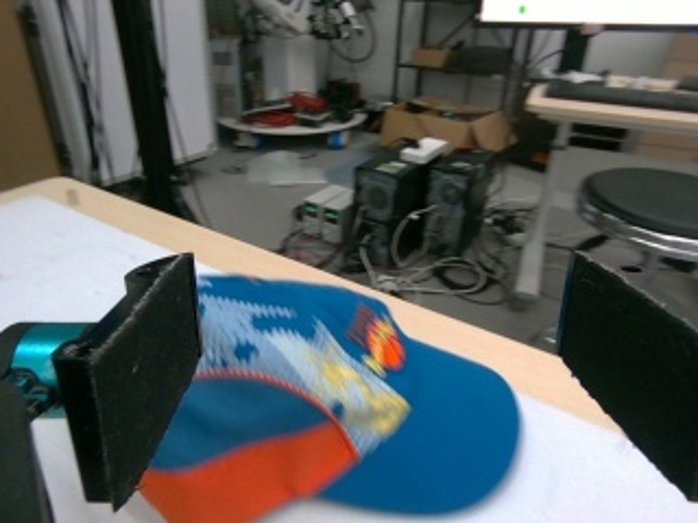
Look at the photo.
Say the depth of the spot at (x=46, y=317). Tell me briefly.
Close to 0.392 meters.

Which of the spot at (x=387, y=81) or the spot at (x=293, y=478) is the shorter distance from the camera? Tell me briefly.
The spot at (x=293, y=478).

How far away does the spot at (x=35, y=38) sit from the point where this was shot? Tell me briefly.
I'd say 1.655 meters.

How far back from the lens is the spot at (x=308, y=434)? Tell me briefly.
About 0.246 meters from the camera.

